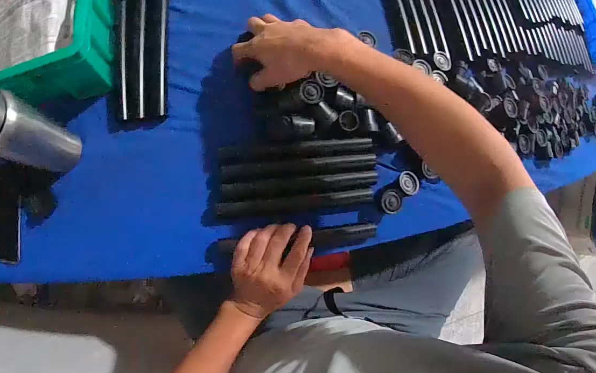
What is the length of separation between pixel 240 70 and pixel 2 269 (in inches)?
19.49

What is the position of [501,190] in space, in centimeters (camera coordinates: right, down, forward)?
(18.1, 0.7, 25.0)

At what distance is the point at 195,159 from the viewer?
436mm

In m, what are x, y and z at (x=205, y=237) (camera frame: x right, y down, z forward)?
(-0.124, 0.070, 0.433)

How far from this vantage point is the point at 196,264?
0.432 meters

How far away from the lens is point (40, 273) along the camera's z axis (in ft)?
1.214

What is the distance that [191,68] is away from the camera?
1.444 feet

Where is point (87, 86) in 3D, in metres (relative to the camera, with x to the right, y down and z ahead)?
(-0.289, -0.138, 0.373)

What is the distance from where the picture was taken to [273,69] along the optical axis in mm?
372

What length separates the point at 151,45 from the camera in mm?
419

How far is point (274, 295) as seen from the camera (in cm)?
41.2

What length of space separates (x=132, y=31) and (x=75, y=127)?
17.2 cm

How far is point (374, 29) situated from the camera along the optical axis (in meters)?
0.498

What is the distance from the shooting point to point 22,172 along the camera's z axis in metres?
0.368
